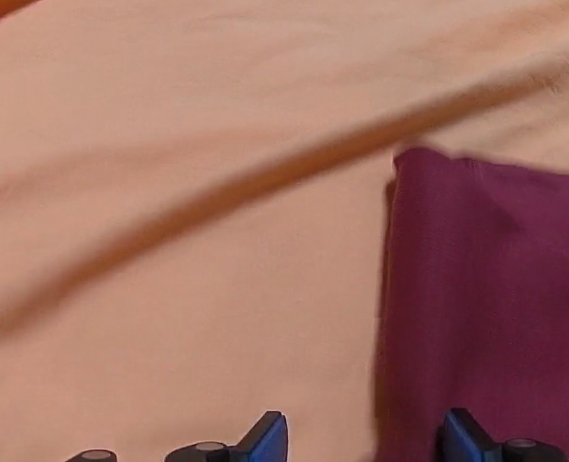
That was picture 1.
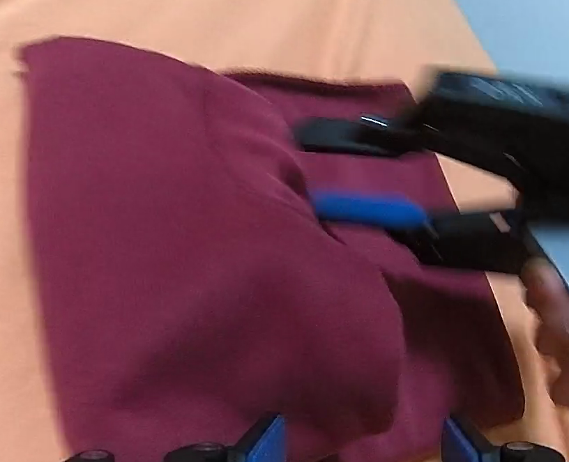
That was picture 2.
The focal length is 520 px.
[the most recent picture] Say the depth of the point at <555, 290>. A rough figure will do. 182 mm from the camera.
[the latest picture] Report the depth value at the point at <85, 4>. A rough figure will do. Approximately 304 mm.
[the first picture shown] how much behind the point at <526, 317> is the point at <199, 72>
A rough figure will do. The point at <199, 72> sits 99 mm further back.
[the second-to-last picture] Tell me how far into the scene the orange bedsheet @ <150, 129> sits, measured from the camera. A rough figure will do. It's about 245 mm away.
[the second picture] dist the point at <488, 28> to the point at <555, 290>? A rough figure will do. Straight line: 1302 mm.
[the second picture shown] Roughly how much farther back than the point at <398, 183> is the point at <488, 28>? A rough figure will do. My estimate is 914 mm.
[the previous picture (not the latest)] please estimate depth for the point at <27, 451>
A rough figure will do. The point at <27, 451> sits about 162 mm away.
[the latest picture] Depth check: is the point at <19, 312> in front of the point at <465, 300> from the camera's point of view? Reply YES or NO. YES
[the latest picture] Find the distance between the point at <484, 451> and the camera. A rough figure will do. Somewhere near 95 mm.
